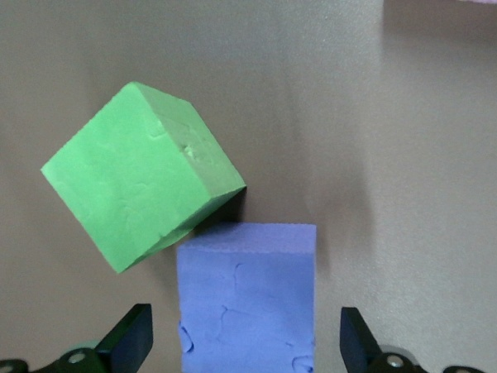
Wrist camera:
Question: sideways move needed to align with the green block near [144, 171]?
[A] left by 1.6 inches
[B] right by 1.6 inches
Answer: [A] left by 1.6 inches

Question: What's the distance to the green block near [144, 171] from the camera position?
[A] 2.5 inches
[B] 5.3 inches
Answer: [B] 5.3 inches

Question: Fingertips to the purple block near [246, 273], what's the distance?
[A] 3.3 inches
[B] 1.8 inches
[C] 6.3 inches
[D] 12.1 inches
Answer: [B] 1.8 inches

